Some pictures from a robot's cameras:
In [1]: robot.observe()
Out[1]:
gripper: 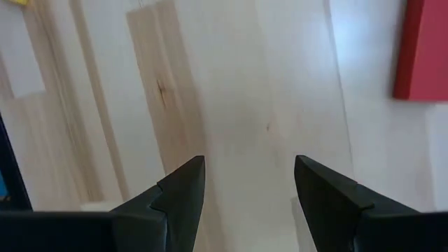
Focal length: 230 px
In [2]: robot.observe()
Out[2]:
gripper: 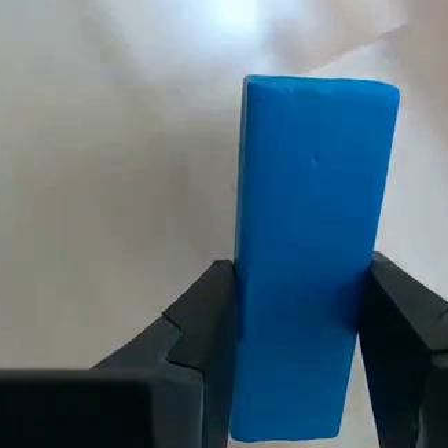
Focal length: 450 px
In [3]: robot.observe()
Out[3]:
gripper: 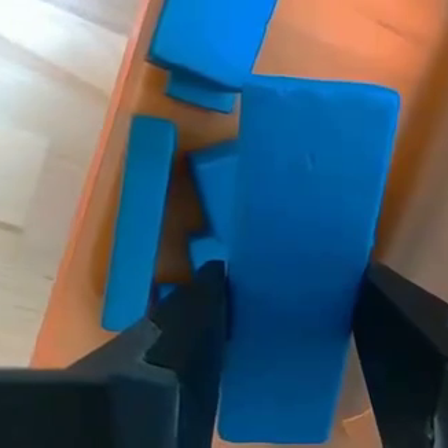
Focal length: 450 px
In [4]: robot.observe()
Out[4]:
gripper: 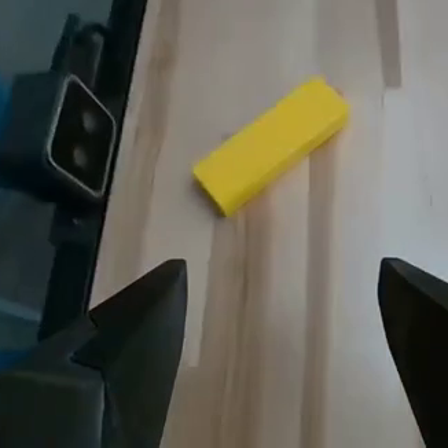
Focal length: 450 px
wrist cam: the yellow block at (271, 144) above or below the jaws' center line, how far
Up 0.010 m
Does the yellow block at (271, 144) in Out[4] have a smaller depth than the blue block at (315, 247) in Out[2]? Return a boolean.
False
